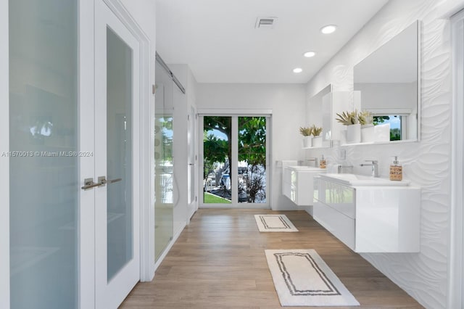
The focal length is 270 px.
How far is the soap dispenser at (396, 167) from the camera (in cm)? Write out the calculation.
Edges: (396, 155), (395, 180)
Actual size ≈ 19.1 cm
Size in pixels = √((396 - 395)² + (180 - 155)²) = 25 px
Distance from the camera = focal length × actual size / size in pixels = 270 × 19.1 / 25 = 206.3 cm
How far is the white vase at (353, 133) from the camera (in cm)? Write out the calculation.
Edges: (353, 124), (353, 143)
Actual size ≈ 19.0 cm
Size in pixels = 143 - 124 = 19 px
Distance from the camera = focal length × actual size / size in pixels = 270 × 19.0 / 19 = 270.0 cm
